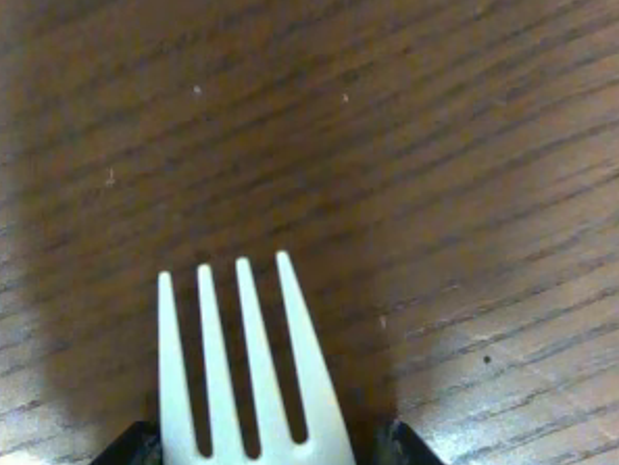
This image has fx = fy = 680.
How much distance separates the camera from the point at (40, 32)? Report lengths in inches. Leave out the unit.
=> 3.1
How far away does the point at (328, 297) sit from the point where this was shot? Report lengths in inches. Leave out the unit.
=> 3.6
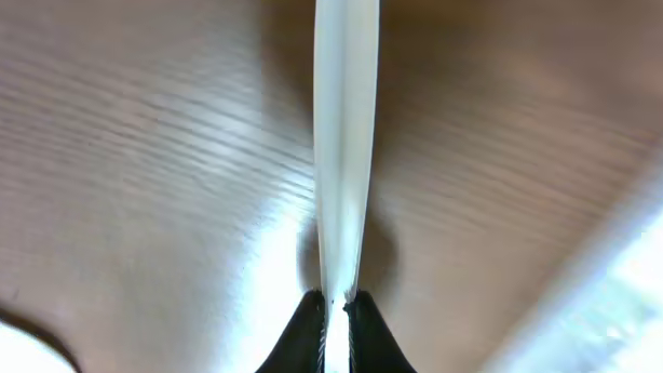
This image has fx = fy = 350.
How much distance separates the camera from the point at (164, 171)? Report lengths in inches. Leave out the unit.
=> 4.5
How far away does the point at (653, 240) sit from the point where this was shot? Report lengths in inches. Leave out the unit.
=> 5.2
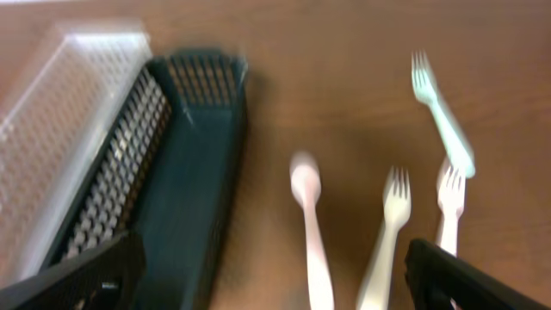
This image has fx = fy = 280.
How much distance separates the camera from the point at (15, 124)? Report lengths in inches. Leave out the unit.
=> 12.5
How far away does the point at (260, 78) sit from the point where this was shot? Report lengths in inches. Leave out the unit.
=> 16.1
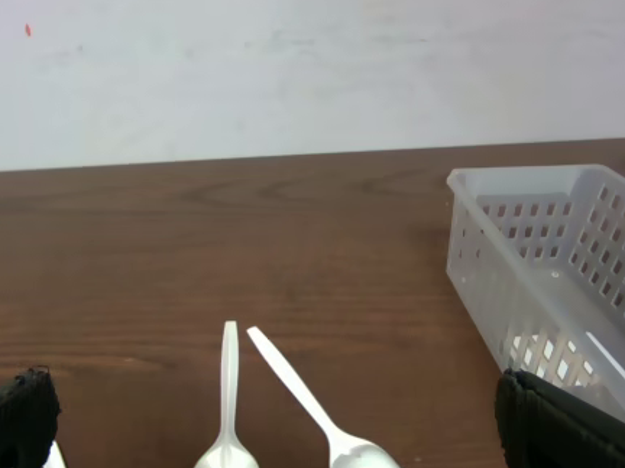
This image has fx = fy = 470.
How much distance separates the camera from the point at (151, 460)? Report lengths in inches. Leave out the unit.
=> 10.0
How far away does the point at (81, 278) sit from the point where this was shot? Report lengths in inches. Leave out the unit.
=> 15.3
